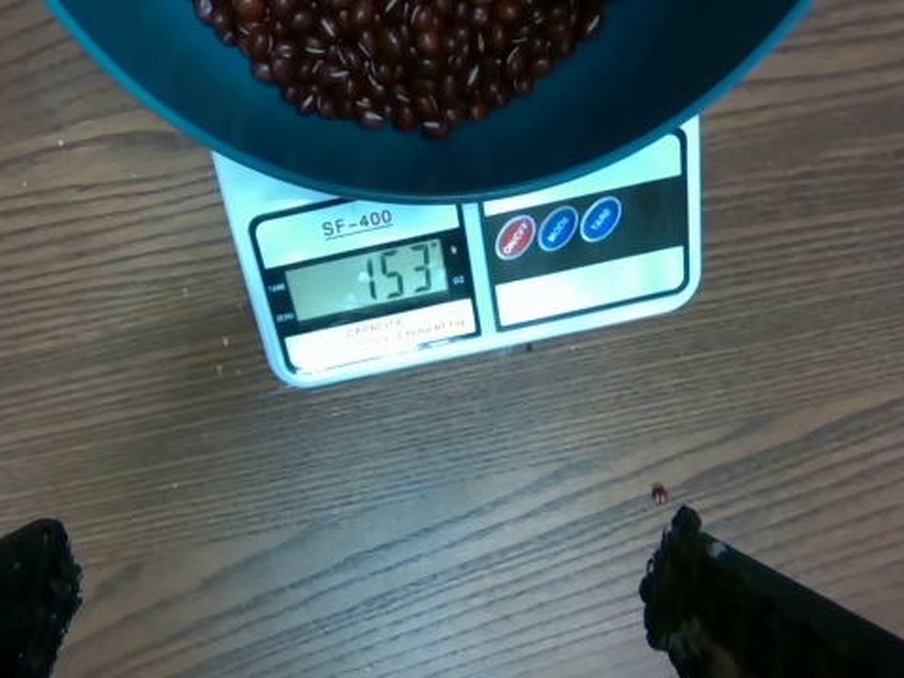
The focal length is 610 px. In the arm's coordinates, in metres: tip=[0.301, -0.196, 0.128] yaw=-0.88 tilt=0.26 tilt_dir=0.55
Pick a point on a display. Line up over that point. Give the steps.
Display: pixel (396, 274)
Where the gripper would land: (360, 367)
Error right in the picture ≈ 0.012 m
Error up in the picture ≈ 0.033 m
Picture right, in the arm's axes = (cos(yaw), sin(yaw)) = (cos(-0.88), sin(-0.88)) = (0.637, -0.771)
Picture up, in the arm's axes = (-sin(yaw), cos(yaw)) = (0.771, 0.637)
Move = error right × picture right + error up × picture up = 0.012 × (0.637, -0.771) + 0.033 × (0.771, 0.637) = (0.033, 0.012) m
New position = tip + move = (0.301, -0.196) + (0.033, 0.012) = (0.334, -0.184) m
Length of the move = √(0.033² + 0.012²) = 0.035 m
Lined up before moving (within 0.02 m)? 0.035 ≥ 0.02, so no
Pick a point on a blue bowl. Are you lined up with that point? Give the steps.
Blue bowl: pixel (677, 48)
Where the gripper would land: (360, 367)
Error right in the picture ≈ 0.070 m
Error up in the picture ≈ 0.090 m
Picture right, in the arm's axes = (cos(yaw), sin(yaw)) = (cos(-0.88), sin(-0.88)) = (0.637, -0.771)
Picture up, in the arm's axes = (-sin(yaw), cos(yaw)) = (0.771, 0.637)
Move = error right × picture right + error up × picture up = 0.070 × (0.637, -0.771) + 0.090 × (0.771, 0.637) = (0.114, 0.003) m
New position = tip + move = (0.301, -0.196) + (0.114, 0.003) = (0.415, -0.193) m
Length of the move = √(0.114² + 0.003²) = 0.114 m
Lined up (within 0.02 m)? 0.114 ≥ 0.02, so no
